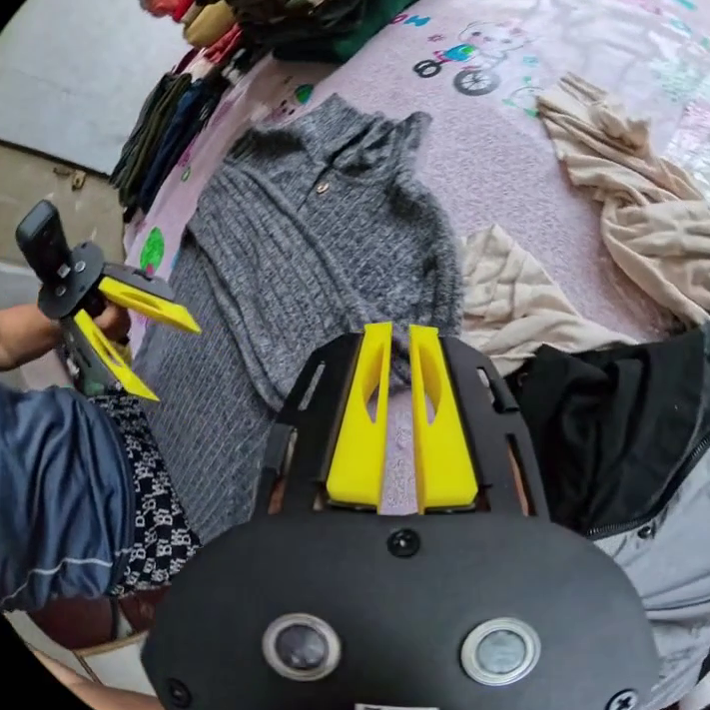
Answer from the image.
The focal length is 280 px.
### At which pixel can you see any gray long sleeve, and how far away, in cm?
316,256, 38.0 cm

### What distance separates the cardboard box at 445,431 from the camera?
Cardboard box not visible

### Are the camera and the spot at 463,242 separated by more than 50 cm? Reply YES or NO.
NO

